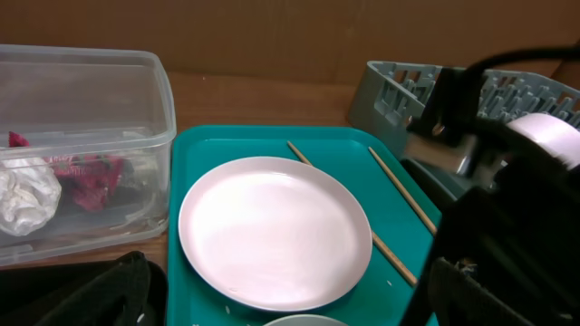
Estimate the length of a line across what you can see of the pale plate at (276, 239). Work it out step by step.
Actual span ≈ 18.1 cm
Edges: (178, 220), (370, 247)
Span in the image = sqrt((370 - 178)^2 + (247 - 220)^2) = 194 px
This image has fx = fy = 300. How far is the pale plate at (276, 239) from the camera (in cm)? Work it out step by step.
Distance from the camera = focal length * actual span / span in the image = 300 * 18.1 / 194 = 28.0 cm
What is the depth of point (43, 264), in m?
0.230
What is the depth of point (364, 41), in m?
0.607
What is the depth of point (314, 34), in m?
0.573
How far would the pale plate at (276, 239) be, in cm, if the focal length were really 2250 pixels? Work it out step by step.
Distance from the camera = focal length * actual span / span in the image = 2250 * 18.1 / 194 = 209.9 cm
